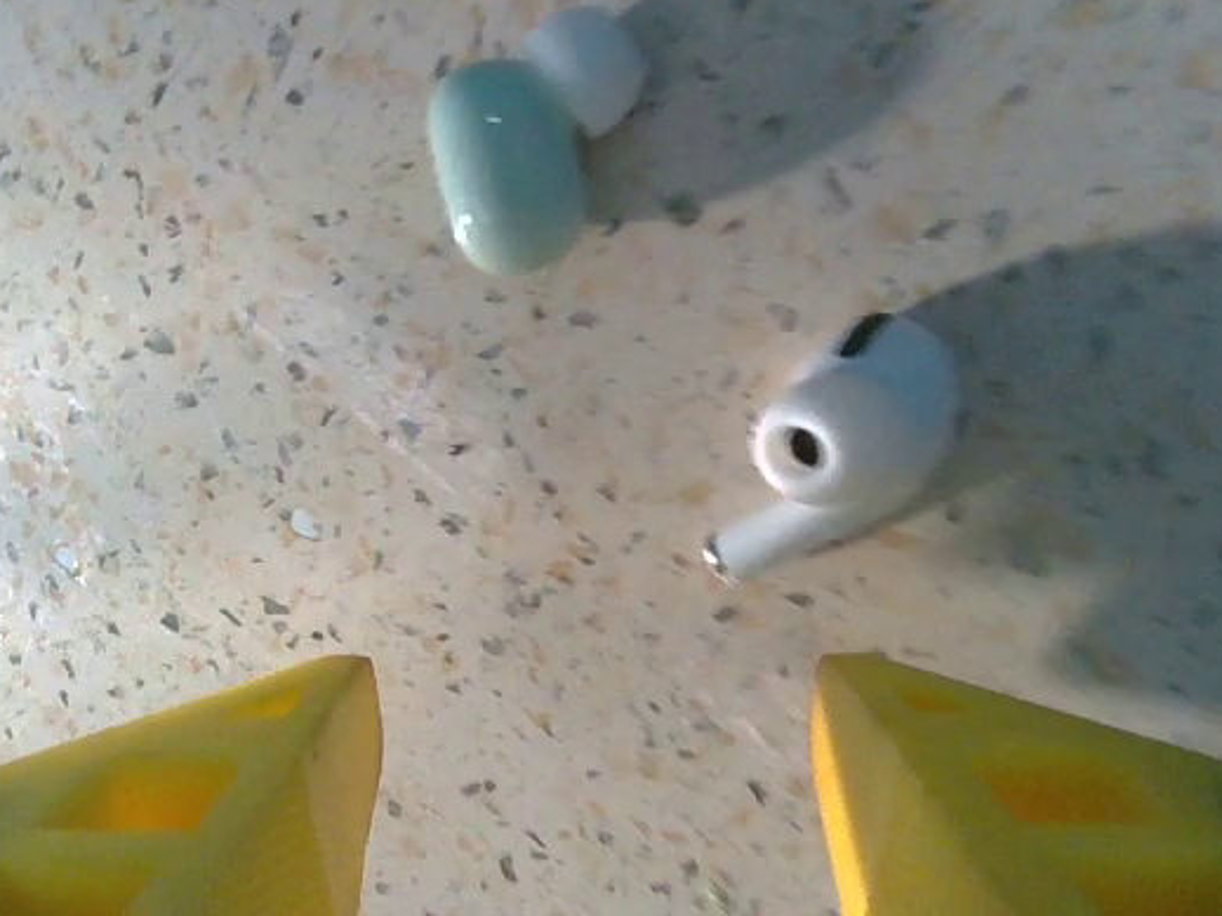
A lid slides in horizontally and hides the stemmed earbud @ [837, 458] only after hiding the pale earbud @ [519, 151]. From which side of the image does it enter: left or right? left
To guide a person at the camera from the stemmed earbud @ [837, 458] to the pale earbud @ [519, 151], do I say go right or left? left
